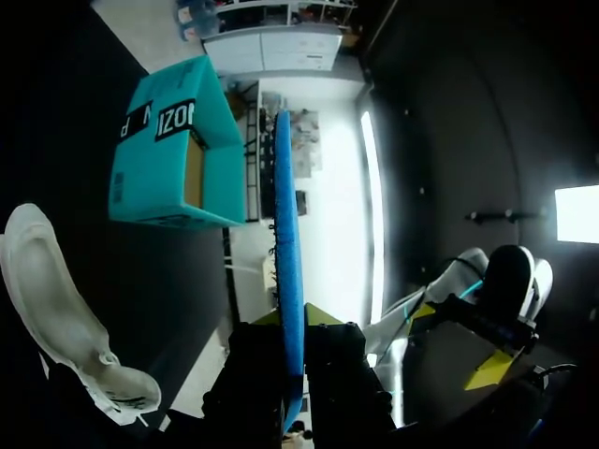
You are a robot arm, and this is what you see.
The surface at (207, 383) — depth (feet)? Reply in plain English.
Answer: About 5.2 ft from the camera.
Need depth of the surface at (424, 350) from the camera. Measure in feet. Reply in plain English.
Answer: The surface at (424, 350) sits about 8.1 ft away.
What's the front-to-back distance from the surface at (466, 195) to the surface at (430, 367), relative to the camera (feet)? Reply in plain English.
Answer: Roughly 1.1 ft.
What's the depth of the surface at (255, 126) in this frame (feet)? Reply in plain English.
Answer: 8.9 ft.
